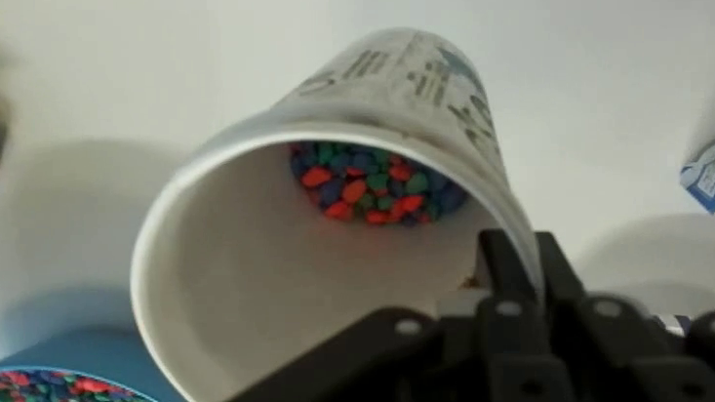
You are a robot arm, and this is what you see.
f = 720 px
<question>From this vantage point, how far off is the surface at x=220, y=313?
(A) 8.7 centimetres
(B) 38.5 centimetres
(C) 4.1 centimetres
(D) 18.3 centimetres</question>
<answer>D</answer>
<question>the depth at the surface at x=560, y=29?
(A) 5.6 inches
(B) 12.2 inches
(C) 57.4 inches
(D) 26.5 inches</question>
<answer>B</answer>
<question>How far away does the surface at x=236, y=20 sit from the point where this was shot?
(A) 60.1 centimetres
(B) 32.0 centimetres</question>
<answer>B</answer>
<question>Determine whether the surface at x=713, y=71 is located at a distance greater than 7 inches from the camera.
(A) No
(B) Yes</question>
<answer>B</answer>
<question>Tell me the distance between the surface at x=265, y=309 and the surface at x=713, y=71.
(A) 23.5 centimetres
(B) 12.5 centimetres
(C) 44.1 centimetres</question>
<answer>A</answer>
